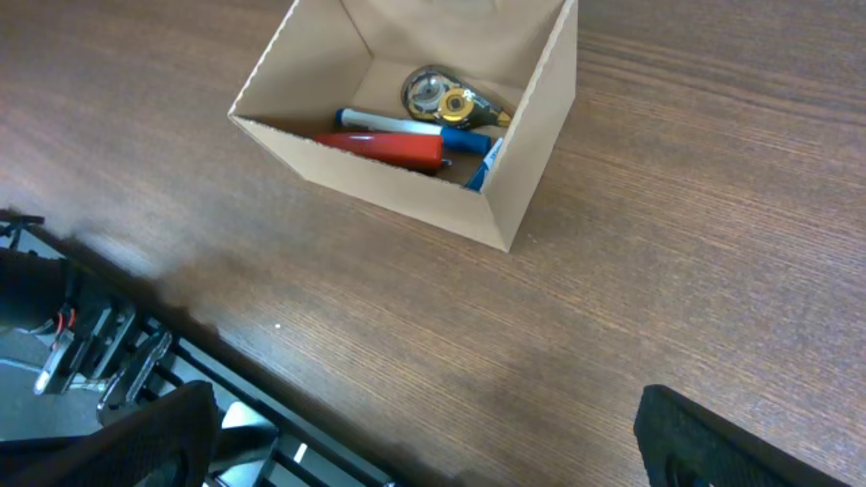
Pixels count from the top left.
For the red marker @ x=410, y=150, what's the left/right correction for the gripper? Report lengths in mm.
15mm to the left.
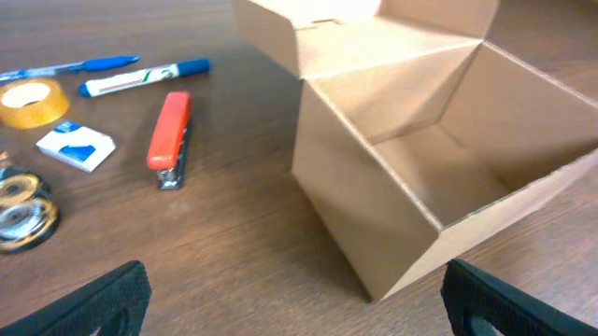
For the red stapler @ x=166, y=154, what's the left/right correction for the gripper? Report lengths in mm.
100mm to the left.
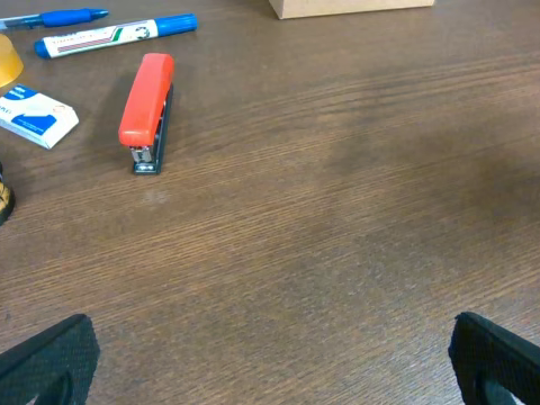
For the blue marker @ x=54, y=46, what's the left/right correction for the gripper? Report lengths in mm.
185mm to the left.
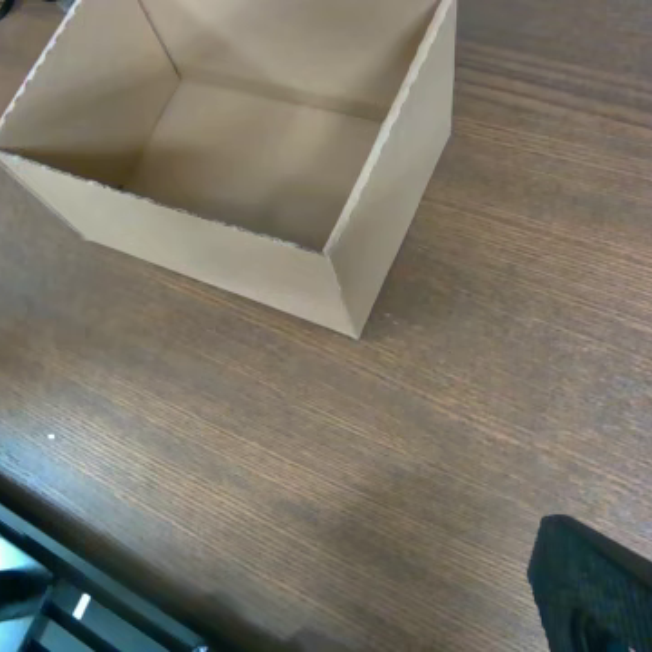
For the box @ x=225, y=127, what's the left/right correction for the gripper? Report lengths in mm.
21mm to the left.
